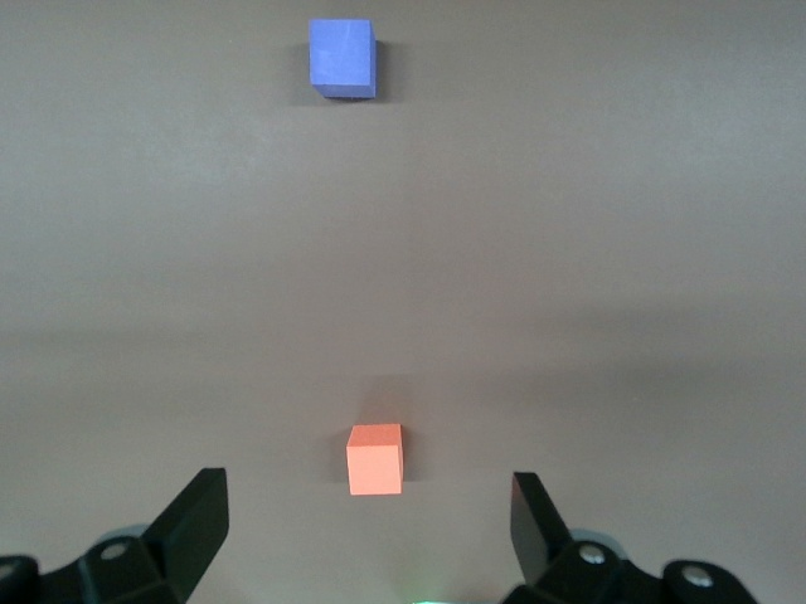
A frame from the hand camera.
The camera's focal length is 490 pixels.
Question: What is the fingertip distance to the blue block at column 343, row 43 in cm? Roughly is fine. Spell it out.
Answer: Forty-five centimetres

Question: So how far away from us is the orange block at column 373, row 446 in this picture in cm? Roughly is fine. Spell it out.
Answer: Fifty-seven centimetres

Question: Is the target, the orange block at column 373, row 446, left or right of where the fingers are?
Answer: Left

